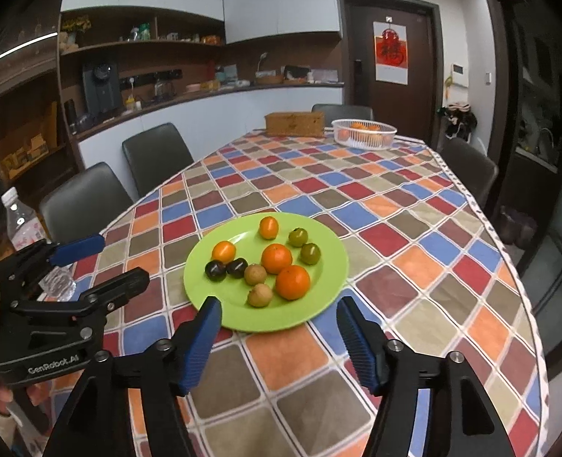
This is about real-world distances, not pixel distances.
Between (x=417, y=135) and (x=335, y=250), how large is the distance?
2.347 meters

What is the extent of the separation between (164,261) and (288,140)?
0.721 metres

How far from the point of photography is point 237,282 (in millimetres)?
287

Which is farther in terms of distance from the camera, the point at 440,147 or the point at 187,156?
the point at 440,147

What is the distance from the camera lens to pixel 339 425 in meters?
0.140

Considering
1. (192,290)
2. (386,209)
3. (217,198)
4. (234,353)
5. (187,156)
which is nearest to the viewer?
(234,353)

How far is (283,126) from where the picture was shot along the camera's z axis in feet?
3.024

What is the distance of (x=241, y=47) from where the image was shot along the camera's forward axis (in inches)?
69.38

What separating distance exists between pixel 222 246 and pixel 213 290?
65 millimetres

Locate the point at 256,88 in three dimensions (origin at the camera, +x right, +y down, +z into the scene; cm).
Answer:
(-21.9, -126.3, 177.9)

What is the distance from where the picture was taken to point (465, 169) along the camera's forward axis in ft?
1.728

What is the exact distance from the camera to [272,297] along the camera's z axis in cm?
24.8

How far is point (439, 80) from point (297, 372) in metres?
2.450

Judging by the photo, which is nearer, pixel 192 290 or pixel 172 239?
pixel 192 290

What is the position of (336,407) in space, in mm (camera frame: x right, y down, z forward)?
(51, 161, 156)

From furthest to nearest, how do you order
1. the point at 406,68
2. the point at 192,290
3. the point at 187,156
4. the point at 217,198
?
the point at 406,68
the point at 187,156
the point at 217,198
the point at 192,290

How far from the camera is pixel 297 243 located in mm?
325

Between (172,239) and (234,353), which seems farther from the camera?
(172,239)

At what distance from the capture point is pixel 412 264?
29.4 cm

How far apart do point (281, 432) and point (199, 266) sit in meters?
0.232

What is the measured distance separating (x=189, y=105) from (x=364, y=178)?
4.173 feet

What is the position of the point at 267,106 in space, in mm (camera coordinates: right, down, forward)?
(-120, -1110, 1855)

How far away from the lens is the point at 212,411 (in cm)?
15.6
